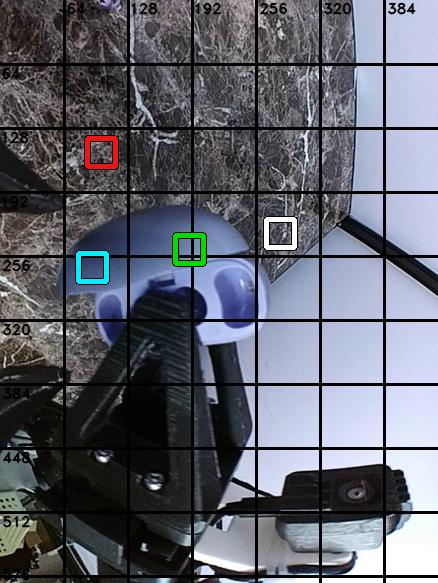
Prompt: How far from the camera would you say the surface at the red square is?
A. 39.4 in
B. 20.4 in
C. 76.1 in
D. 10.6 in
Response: D

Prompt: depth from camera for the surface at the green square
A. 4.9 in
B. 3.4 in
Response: B

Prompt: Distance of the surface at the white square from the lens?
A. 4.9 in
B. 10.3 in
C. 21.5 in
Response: C

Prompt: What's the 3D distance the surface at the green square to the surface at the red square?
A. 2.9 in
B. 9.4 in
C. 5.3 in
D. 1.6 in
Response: B

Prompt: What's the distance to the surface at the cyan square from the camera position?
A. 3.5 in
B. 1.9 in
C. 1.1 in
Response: A

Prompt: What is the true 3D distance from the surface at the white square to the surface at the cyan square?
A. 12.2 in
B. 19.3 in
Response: B

